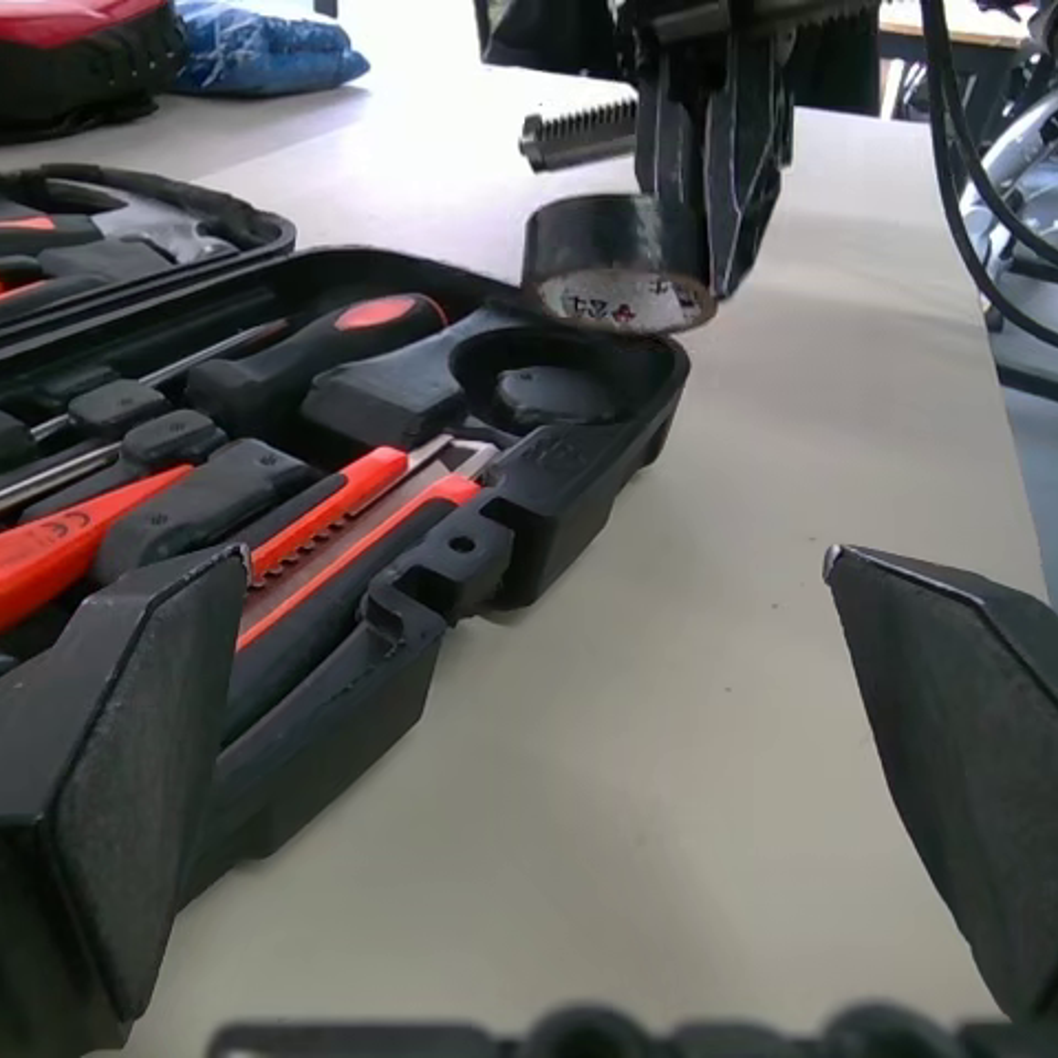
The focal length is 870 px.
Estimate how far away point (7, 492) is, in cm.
17.4
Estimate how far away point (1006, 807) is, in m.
0.07
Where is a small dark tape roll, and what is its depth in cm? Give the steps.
Pixel: (616, 263)
Edge pixels: (523, 263), (693, 263)
Apparent size = 693 − 523 = 170 px
Actual size ≈ 4.1 cm
Distance from the camera = focal length × actual size ÷ apparent size = 870 × 4.1 ÷ 170 = 21.0 cm
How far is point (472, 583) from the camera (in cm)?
15.1
